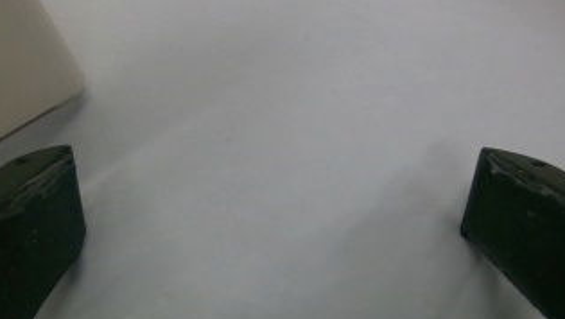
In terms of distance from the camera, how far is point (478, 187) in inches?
3.31

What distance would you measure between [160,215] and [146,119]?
0.03 metres

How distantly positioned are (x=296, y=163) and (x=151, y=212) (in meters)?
0.04

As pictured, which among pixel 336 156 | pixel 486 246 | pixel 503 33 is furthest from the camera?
pixel 503 33

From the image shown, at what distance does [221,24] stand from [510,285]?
0.343 ft

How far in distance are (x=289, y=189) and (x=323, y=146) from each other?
1.6 centimetres

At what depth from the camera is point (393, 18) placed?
13.2 cm

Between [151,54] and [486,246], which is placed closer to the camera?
[486,246]

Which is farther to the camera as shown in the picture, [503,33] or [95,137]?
[503,33]

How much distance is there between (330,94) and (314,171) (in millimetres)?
25

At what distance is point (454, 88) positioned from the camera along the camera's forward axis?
122 mm

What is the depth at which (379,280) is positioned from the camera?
9.5cm

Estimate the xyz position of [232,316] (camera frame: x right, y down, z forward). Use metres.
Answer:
(-0.012, 0.036, 0.087)

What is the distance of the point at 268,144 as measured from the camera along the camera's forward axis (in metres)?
0.11

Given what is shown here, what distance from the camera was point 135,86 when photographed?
109 millimetres

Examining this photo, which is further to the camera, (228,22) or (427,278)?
(228,22)

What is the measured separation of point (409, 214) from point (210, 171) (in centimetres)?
5.3

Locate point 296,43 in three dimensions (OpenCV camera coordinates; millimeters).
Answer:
(4, -36, 122)

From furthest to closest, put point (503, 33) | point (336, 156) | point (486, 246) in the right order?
point (503, 33) > point (336, 156) > point (486, 246)

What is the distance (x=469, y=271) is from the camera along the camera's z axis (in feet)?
0.32

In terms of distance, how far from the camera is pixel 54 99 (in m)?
0.10

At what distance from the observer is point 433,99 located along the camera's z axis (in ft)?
0.39

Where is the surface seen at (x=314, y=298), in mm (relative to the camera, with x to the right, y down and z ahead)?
(7, 33, 91)
